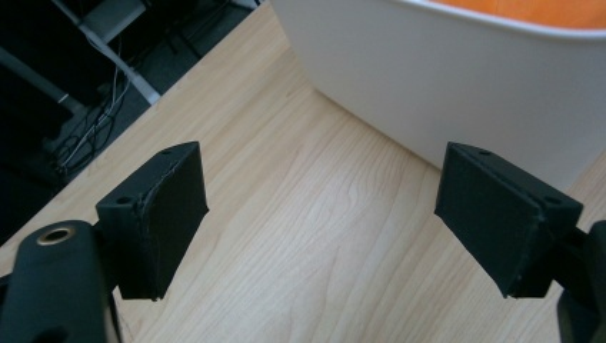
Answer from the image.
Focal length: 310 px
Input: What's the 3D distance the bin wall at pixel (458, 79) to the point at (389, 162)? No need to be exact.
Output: 13 cm
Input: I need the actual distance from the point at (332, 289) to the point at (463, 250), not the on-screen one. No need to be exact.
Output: 10 cm
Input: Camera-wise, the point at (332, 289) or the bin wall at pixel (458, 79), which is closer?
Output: the bin wall at pixel (458, 79)
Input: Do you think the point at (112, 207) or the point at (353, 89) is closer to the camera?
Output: the point at (112, 207)
